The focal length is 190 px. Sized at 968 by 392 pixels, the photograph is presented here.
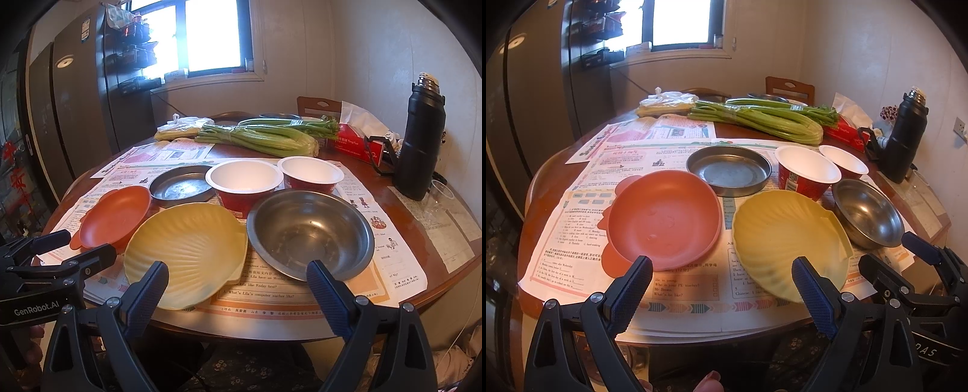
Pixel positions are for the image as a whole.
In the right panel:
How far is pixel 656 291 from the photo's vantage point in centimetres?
15.7

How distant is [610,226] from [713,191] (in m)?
0.131

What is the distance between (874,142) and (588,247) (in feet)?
2.515

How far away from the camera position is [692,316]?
0.143 m

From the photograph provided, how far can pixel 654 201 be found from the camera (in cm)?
23.6

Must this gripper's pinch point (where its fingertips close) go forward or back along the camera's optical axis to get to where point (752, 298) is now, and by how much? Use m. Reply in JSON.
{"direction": "forward", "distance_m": 0.029}

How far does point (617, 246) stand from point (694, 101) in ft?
1.882

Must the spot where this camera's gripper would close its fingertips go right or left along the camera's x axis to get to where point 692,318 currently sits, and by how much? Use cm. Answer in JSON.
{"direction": "left", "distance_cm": 2.8}

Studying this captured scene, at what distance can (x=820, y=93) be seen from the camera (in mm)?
1067

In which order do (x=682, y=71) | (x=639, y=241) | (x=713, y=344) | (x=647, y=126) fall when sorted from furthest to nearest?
(x=682, y=71)
(x=647, y=126)
(x=639, y=241)
(x=713, y=344)

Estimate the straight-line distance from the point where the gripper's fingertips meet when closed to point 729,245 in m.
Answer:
0.073

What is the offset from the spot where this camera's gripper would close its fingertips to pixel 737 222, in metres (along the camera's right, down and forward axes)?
(0.014, -0.018, 0.064)

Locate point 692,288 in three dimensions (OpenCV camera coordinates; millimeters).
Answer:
(-30, 78, 164)

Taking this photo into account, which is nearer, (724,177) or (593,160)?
(724,177)

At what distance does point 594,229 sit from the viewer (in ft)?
0.660

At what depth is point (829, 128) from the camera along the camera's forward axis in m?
0.499

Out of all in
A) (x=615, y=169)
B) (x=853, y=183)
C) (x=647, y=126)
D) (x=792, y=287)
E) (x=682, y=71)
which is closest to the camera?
(x=792, y=287)

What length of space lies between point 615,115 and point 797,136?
4.528 ft

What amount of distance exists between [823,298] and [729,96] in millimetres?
1363

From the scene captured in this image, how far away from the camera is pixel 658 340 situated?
12.2 centimetres

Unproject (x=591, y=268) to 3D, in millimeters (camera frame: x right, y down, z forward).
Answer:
(-149, 69, 162)

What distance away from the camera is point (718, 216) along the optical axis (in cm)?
20.5

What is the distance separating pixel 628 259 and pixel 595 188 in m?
0.181

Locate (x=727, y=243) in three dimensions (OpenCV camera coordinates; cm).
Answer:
(0.4, 4.1, 20.5)

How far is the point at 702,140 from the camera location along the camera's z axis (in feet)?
1.305

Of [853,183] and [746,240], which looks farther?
[853,183]

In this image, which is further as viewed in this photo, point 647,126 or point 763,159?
point 647,126
